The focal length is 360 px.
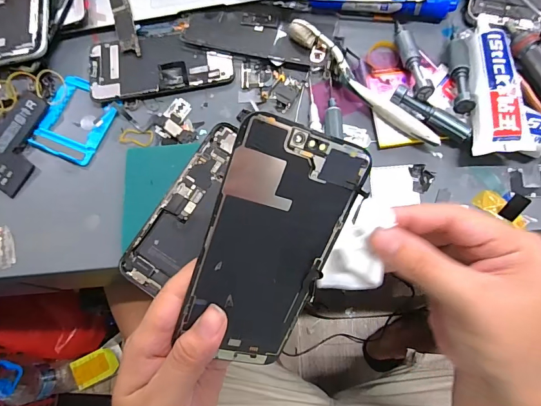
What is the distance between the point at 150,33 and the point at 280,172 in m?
0.290

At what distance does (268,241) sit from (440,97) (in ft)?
0.758

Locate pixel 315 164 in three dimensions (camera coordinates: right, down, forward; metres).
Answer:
(0.024, -0.019, 0.193)

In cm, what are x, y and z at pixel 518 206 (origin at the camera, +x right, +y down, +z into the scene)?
(20.0, 0.5, 29.5)

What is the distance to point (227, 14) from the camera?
0.395 m

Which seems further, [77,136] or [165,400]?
[77,136]

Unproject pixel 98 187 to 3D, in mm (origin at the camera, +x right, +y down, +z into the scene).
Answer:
(-164, -13, 347)

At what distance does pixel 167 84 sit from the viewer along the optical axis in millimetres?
369

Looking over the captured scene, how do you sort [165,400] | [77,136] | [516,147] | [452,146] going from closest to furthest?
[165,400], [516,147], [452,146], [77,136]

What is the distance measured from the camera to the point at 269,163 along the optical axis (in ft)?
0.622

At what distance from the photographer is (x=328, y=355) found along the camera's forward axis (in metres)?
0.937

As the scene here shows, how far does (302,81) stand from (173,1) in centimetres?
16.5

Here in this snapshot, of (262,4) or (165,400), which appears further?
(262,4)

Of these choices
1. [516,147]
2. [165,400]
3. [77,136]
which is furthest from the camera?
[77,136]

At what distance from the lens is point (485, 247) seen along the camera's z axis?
210mm

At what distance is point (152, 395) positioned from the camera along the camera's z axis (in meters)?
0.196

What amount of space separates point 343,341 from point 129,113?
32.04 inches

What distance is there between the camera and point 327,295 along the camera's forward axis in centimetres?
97.8

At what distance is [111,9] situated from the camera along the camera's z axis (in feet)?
1.331

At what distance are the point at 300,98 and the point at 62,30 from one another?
0.848 feet

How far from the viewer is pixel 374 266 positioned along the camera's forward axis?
22.5cm

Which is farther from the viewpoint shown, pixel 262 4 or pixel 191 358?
pixel 262 4

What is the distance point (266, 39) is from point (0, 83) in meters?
0.274
